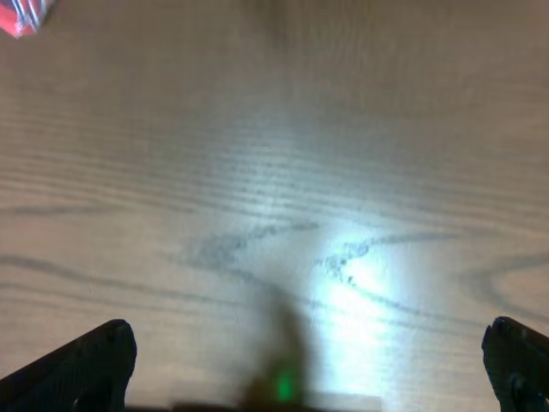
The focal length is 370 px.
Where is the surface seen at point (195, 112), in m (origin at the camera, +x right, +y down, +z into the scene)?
(-0.052, -0.062, 0.252)

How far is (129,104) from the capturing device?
10.08 inches

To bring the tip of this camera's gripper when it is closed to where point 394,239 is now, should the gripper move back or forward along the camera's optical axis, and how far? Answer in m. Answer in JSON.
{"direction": "forward", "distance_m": 0.171}

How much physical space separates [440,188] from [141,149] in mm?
209

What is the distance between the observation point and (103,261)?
0.30 meters

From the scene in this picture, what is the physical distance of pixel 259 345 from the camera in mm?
316

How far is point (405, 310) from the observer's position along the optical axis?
0.29m

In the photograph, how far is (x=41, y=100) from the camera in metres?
0.26

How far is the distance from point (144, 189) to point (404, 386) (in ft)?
0.88

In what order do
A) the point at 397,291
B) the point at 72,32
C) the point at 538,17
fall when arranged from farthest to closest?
1. the point at 397,291
2. the point at 72,32
3. the point at 538,17

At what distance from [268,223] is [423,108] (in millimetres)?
133

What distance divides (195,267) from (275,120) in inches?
5.14

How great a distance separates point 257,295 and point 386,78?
187 millimetres

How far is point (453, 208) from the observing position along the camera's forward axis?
0.826ft

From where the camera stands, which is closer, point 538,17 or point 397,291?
point 538,17

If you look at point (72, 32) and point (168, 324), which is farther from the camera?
point (168, 324)

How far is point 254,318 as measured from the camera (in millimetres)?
307

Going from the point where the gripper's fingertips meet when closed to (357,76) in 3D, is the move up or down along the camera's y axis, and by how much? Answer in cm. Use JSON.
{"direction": "up", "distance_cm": 11.6}

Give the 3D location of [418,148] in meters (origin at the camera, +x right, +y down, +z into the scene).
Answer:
(0.096, -0.039, 0.240)

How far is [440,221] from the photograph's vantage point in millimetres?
256

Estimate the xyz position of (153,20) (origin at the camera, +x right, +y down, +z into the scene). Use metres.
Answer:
(-0.073, -0.114, 0.235)

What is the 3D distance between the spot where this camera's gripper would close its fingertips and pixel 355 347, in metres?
0.23

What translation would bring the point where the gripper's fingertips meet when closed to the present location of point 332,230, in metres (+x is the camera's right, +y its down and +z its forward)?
(0.034, -0.016, 0.175)

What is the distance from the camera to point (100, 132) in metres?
0.27

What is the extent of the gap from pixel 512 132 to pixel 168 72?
0.745 ft

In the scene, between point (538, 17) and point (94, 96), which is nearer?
point (538, 17)

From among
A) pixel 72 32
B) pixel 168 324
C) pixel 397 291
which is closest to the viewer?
pixel 72 32
